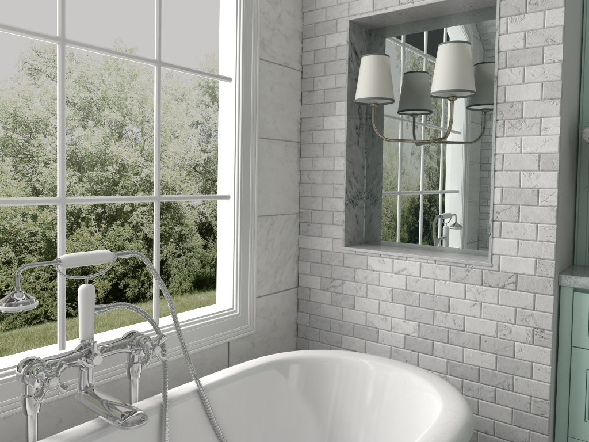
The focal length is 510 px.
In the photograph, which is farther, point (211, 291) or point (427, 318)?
point (211, 291)

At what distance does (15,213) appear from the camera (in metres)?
6.42

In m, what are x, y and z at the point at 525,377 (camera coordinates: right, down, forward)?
(0.90, 0.69, 1.98)

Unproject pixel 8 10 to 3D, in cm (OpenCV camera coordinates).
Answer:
(-352, -232, 626)

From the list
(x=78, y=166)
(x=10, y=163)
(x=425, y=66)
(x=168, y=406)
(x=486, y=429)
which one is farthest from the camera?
(x=78, y=166)

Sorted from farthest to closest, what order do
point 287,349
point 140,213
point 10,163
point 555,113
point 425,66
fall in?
point 140,213, point 10,163, point 287,349, point 425,66, point 555,113

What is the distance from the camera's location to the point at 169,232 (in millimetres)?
8339

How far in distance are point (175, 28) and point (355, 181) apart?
671 centimetres

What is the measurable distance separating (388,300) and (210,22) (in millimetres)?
7667

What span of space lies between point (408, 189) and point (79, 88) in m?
5.94

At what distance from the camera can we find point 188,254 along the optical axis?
8.66 metres

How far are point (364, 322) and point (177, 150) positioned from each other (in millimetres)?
6546

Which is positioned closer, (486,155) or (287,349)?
(486,155)

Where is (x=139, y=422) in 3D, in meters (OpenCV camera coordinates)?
(-0.42, 0.61, 1.40)

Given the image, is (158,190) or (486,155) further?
(486,155)

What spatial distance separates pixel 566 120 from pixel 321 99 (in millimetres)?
1096

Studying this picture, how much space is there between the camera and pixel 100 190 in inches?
289

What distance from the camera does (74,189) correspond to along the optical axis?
702 centimetres

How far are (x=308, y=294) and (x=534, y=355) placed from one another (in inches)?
42.6

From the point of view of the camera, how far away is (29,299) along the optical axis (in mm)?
1384

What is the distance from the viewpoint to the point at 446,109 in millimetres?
2341

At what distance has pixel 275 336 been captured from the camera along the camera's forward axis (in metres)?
2.53

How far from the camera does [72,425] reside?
170 centimetres
